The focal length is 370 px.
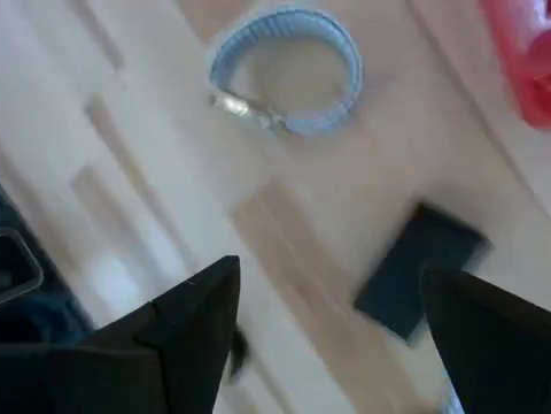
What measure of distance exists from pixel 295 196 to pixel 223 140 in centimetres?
4.9

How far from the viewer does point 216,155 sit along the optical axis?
0.671ft

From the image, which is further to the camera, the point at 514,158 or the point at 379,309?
the point at 379,309

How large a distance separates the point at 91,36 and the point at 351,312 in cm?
21.1

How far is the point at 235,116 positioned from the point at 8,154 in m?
0.173

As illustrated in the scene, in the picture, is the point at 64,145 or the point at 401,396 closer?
the point at 401,396

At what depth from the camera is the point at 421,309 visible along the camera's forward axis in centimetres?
16.6

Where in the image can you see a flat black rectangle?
(419,270)

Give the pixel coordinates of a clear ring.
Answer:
(286,70)

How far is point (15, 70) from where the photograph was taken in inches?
9.54

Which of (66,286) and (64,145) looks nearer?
(64,145)

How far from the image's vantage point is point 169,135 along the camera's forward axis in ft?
0.697

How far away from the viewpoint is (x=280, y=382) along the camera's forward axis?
22.3 centimetres

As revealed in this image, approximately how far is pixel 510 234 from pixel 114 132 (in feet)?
0.713

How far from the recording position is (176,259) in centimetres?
23.0

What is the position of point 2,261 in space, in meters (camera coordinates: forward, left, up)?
(0.246, 0.174, -0.035)

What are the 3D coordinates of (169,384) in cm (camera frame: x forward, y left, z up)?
(6.3, 1.8, -3.0)

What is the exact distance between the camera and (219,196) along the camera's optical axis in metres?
0.209

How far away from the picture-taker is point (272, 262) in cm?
20.7
